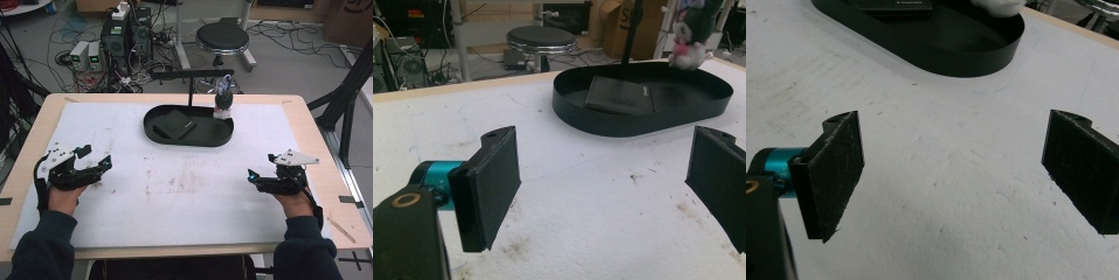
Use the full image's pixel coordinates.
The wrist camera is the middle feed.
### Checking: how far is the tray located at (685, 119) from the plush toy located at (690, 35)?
16.6 centimeters.

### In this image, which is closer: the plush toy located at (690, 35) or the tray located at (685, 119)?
The tray.

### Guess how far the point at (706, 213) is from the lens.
21.0 centimeters.

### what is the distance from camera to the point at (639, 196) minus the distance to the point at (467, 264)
5.3 centimeters.

